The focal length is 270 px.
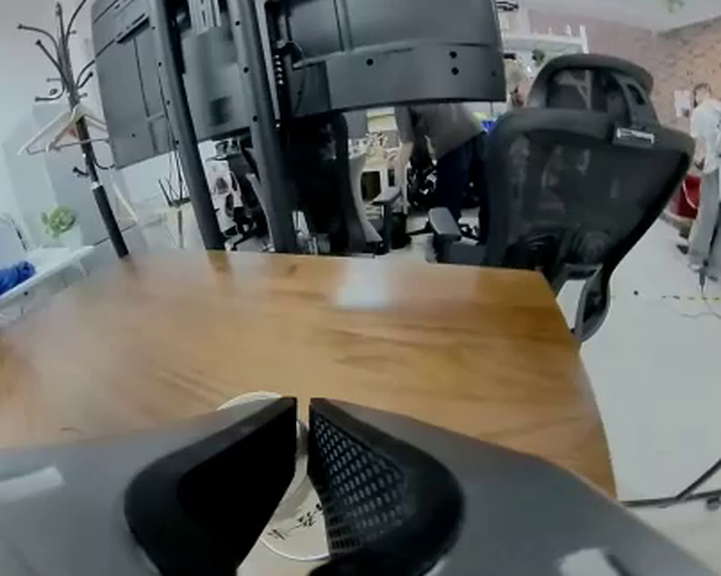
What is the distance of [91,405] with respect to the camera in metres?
0.19

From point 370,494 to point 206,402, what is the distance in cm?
20.6

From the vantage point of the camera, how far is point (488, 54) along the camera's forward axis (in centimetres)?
37.3

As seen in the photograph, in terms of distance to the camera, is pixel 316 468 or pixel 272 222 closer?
pixel 316 468

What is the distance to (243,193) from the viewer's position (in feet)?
6.51

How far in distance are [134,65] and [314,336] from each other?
36.33 inches

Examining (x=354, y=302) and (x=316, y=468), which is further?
(x=354, y=302)

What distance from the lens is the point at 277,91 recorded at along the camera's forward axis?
45.0 cm

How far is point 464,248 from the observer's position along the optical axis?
2.957 ft

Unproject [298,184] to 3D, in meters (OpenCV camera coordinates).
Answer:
(-0.238, -0.417, 1.006)

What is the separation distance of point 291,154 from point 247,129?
475 mm

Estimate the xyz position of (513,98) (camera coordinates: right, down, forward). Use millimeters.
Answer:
(300, -343, 417)

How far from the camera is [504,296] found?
0.33m

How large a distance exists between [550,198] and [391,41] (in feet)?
1.43

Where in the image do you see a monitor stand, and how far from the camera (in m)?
[252,77], 0.358 m

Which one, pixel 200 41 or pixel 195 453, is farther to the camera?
pixel 200 41

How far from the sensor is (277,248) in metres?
0.53

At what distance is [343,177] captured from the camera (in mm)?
955
